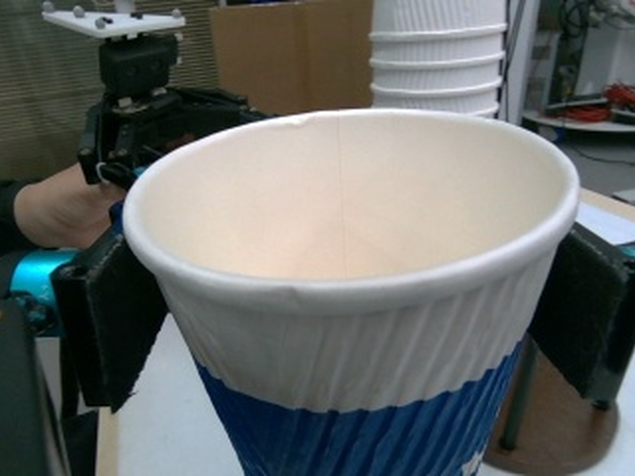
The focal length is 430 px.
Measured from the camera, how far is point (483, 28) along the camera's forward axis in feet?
0.75

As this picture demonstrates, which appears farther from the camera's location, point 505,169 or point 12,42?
point 12,42

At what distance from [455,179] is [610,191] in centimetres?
235.2

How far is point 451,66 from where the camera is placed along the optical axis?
0.24 m

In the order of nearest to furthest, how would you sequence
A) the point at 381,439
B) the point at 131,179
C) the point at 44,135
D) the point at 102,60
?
1. the point at 381,439
2. the point at 131,179
3. the point at 102,60
4. the point at 44,135

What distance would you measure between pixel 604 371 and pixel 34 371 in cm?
8.8

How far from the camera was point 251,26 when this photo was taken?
5.688 ft

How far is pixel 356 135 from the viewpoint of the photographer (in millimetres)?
99

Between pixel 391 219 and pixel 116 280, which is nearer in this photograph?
pixel 116 280

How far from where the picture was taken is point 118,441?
0.862ft

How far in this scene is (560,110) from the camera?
2703 millimetres

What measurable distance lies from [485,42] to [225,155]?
0.663 feet

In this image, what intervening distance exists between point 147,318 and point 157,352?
26.7cm

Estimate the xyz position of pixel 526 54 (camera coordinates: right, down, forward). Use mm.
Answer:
(1030, -907, 2158)

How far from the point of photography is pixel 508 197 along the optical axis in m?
0.09

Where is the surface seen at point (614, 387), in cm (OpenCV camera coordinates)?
(5.2, 2.6, 7.8)

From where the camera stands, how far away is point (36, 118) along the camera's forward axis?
7.236 feet

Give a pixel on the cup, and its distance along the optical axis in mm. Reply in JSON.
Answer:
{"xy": [354, 298], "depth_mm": 50}
